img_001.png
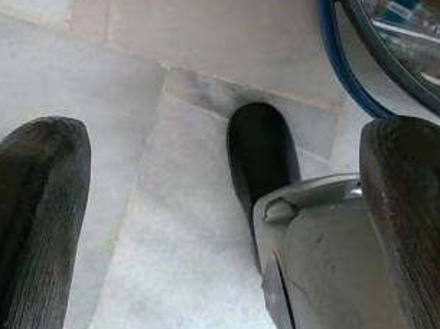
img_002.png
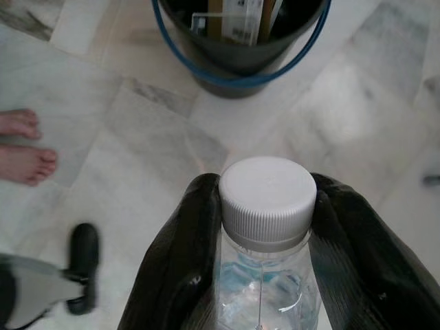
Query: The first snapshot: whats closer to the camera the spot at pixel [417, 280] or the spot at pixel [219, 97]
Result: spot at pixel [417, 280]
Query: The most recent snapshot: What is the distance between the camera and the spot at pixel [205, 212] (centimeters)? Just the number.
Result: 6.9
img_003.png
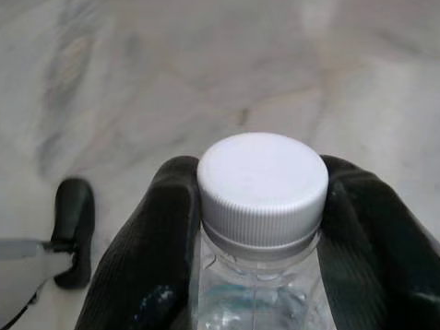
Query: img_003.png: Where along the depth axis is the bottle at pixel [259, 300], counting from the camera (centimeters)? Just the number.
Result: 10.0
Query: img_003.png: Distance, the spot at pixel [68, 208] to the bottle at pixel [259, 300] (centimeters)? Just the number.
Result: 59.6
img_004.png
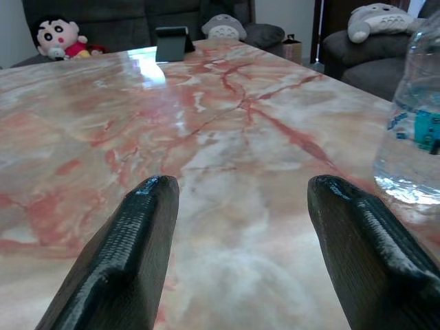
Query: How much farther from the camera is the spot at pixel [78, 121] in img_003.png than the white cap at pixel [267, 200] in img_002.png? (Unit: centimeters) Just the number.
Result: 62.6
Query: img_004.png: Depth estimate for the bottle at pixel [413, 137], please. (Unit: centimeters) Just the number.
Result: 16.3
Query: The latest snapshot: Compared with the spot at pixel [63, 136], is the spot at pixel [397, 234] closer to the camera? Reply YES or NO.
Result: YES.
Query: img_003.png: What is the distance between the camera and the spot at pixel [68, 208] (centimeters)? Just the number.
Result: 63.1
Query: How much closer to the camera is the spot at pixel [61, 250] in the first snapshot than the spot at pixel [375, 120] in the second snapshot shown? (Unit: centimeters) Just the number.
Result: 60.7
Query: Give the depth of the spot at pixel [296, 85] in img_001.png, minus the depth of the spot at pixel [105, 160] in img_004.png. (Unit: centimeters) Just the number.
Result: 37.0
